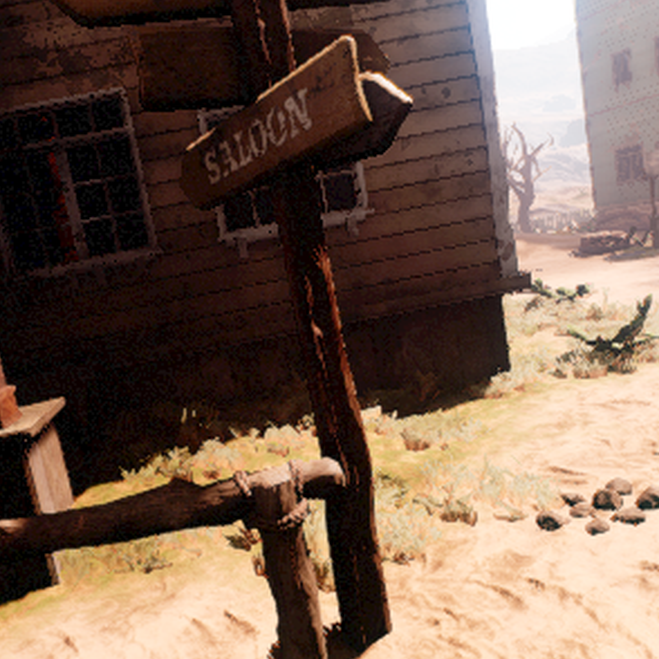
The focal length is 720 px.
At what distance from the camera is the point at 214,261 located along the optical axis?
6.75 meters

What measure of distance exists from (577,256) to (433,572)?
1935cm

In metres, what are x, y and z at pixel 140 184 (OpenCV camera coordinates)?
(-1.77, -1.30, 6.53)

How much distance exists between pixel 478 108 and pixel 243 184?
4786mm

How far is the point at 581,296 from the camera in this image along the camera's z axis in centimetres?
1265

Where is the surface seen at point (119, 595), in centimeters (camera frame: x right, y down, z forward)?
(-116, 146, 372)

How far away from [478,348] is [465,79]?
2.53 meters

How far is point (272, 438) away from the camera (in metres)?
5.54

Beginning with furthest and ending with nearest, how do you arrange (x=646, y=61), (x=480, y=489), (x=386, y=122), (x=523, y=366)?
1. (x=646, y=61)
2. (x=523, y=366)
3. (x=480, y=489)
4. (x=386, y=122)

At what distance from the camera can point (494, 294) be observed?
7.13 m

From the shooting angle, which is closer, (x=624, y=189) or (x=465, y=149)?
(x=465, y=149)

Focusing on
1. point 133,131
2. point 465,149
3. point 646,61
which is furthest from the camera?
point 646,61

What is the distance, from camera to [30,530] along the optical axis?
239cm

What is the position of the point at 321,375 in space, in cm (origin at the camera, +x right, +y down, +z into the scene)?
(-5, 19, 279)

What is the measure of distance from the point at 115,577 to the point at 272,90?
113 inches

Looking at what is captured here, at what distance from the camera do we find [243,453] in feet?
17.1

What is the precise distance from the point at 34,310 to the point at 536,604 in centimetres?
517

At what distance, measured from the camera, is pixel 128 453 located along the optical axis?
5318mm

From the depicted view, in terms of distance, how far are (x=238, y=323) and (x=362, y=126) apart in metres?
4.69

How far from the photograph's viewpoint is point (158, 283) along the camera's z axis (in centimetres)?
668

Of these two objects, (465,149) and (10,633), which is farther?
(465,149)

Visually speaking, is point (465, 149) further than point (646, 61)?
No

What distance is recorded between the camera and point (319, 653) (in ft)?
8.20
